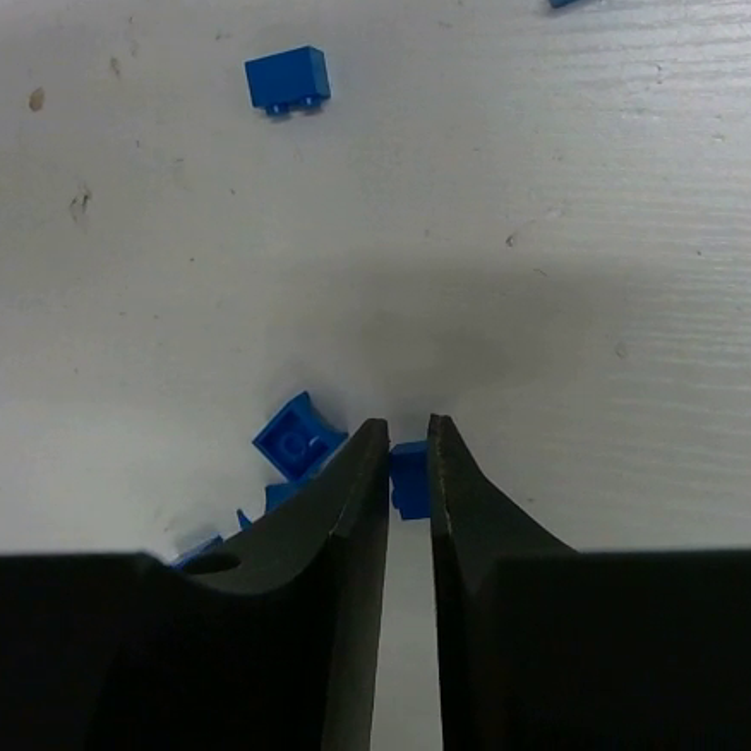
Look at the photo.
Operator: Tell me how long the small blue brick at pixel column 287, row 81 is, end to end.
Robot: about 1.7 centimeters
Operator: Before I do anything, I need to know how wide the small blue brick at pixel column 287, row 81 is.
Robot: about 1.1 centimeters
